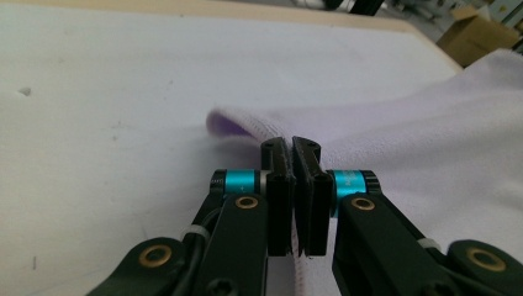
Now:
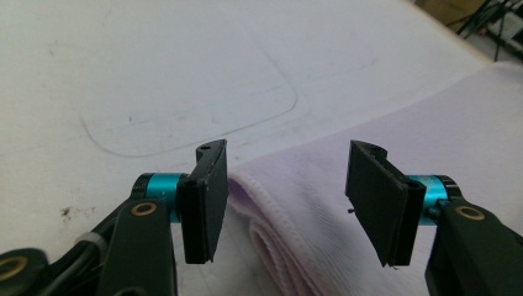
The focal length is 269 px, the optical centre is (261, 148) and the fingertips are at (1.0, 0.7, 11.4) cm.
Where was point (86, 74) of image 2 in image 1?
[148, 166]
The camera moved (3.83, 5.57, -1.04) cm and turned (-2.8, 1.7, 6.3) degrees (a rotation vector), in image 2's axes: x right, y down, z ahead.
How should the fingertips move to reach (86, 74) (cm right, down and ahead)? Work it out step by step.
In image 1: (148, 166)
Lens distortion: small
With the camera's turn undone = (148, 166) rotated by (2.8, -1.7, -6.3) degrees = (141, 166)
Shift in y = 166 - 74 = 92 px
Pixels from centre = 166 - 148 = 18 px
Depth = (focal length * move down - pixels from centre * move ahead) / shift = (269 * 5.57 - 18 * (-1.04)) / 92 = (1498.33 - (-18.72)) / 92 = 1517.05 / 92 = 16.5 cm
Right of the camera ~ -10.9 cm
Down from the camera ~ -4.6 cm
Offset = (right, down, depth) - fingertips = (-10.9, -4.6, 16.5) - (1.0, 0.7, 11.4) = (-11.9, -5.3, 5.1) cm
If I closed now, would that point be between the fingertips? no
